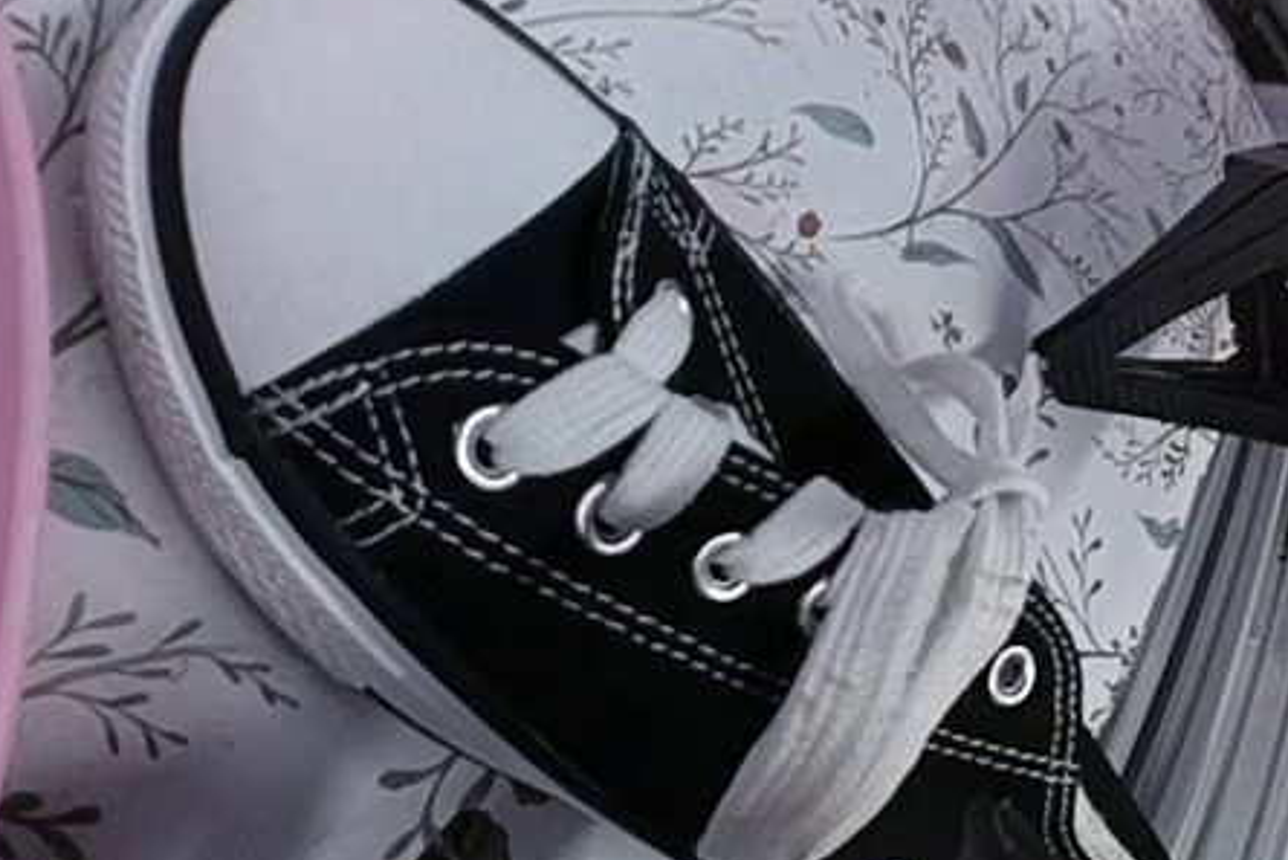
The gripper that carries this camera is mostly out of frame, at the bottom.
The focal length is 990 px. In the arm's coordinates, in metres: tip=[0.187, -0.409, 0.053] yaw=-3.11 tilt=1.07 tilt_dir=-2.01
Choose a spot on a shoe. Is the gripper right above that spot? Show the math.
Shoe: at (496, 421)
Where the gripper would land: (625, 848)
Gap right in the image ≈ -0.028 m
Gap up in the image ≈ 0.045 m
Image right, in the arm's axes = (cos(yaw), sin(yaw)) = (cos(-3.11), sin(-3.11)) = (-1.000, -0.032)
Image up, in the arm's axes = (-sin(yaw), cos(yaw)) = (0.032, -1.000)
Move = gap right × image right + gap up × image up = -0.028 × (-1.000, -0.032) + 0.045 × (0.032, -1.000) = (0.029, -0.044) m
New position = tip + move = (0.187, -0.409) + (0.029, -0.044) = (0.216, -0.453) m
Distance to move = √(0.029² + (-0.044)²) = 0.053 m
Lined up (within 0.02 m)? 0.053 ≥ 0.02, so no
